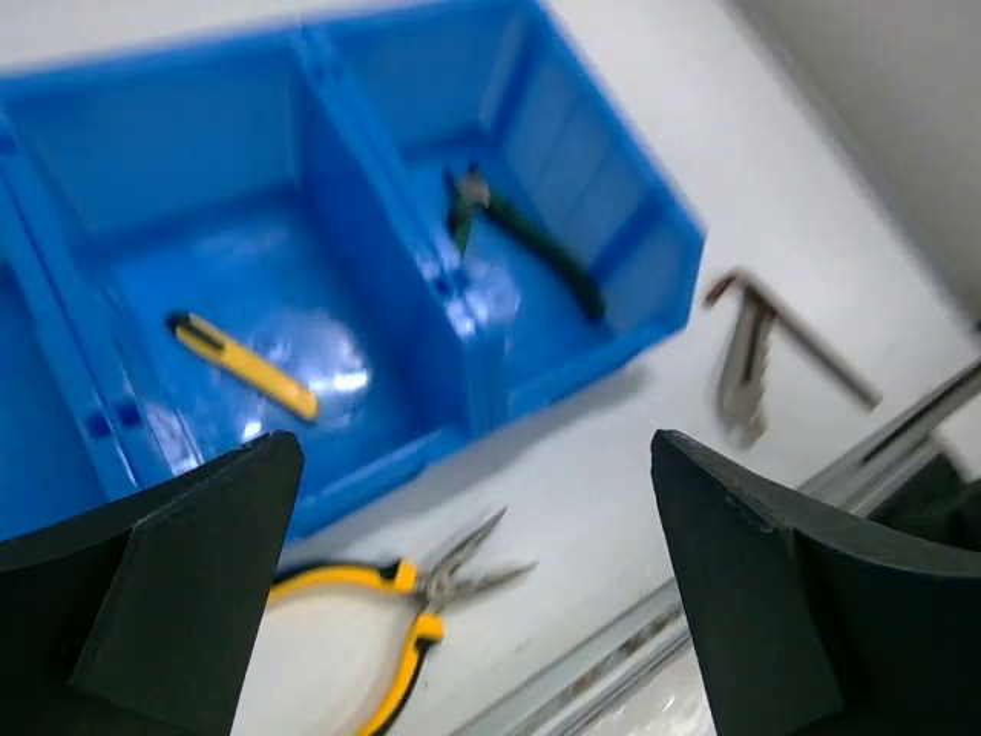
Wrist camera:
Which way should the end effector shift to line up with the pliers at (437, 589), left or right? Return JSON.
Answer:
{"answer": "left"}
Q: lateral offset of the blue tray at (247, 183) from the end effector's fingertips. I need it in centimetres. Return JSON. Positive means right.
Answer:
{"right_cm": -15.3}
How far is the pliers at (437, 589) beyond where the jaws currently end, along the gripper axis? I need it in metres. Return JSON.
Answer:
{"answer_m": 0.035}
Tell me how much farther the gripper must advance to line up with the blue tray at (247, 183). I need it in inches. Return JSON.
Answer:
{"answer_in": 10.1}
